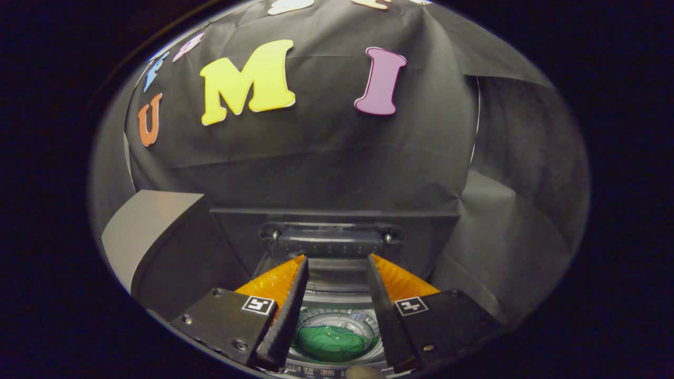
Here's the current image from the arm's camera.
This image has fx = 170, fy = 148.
> From where this photo was taken, how far away is the surface at <434, 188>?
[A] 22.1 inches
[B] 14.7 inches
[C] 9.8 inches
[D] 6.6 inches
A
> Tell me the distance from the viewpoint to the surface at <236, 169>.
[A] 21.3 inches
[B] 46.5 inches
[C] 222.6 inches
[D] 101.8 inches
A
> How far is the surface at <459, 180> from me, looking through this camera?
[A] 20.4 inches
[B] 42.2 inches
A
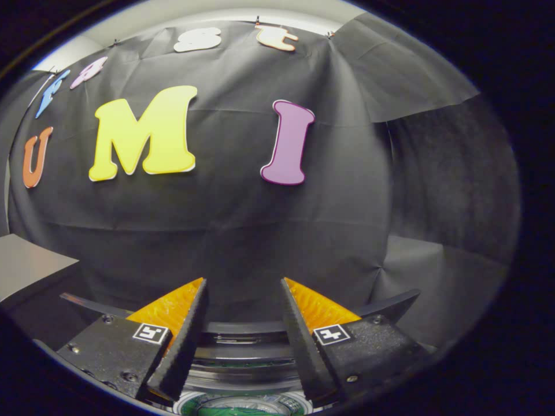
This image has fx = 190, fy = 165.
> From where this photo was taken, how far away is the black cloth wall @ <230, 231>?
[A] 29.3 inches
[B] 13.1 inches
[C] 19.6 inches
C
> Tell me the distance from the viewpoint to the surface at <129, 260>.
[A] 44.3 inches
[B] 16.3 inches
[C] 26.9 inches
[D] 9.9 inches
B
> How far is the surface at <179, 186> from me, looking through this camera?
[A] 35.5 inches
[B] 8.5 inches
[C] 72.6 inches
[D] 17.4 inches
D
